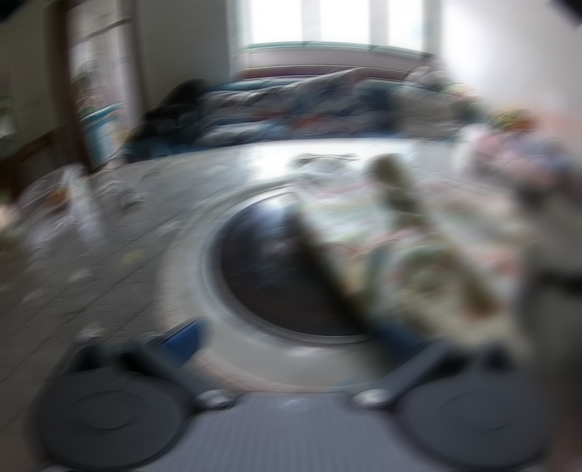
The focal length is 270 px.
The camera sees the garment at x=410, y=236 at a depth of 269 millimeters.
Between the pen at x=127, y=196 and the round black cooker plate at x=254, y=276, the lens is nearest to the round black cooker plate.
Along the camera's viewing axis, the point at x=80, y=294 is 221 millimeters out.
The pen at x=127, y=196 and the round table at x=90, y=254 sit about 133 millimeters from each other.
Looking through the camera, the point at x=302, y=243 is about 264 millimeters away.
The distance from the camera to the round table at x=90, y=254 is 273 millimeters.
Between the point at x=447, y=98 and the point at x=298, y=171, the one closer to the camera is the point at x=298, y=171.
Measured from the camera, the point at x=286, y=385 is 163 millimeters away.
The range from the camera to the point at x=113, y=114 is 2549 millimeters.
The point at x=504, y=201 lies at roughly 324 millimeters from the camera.
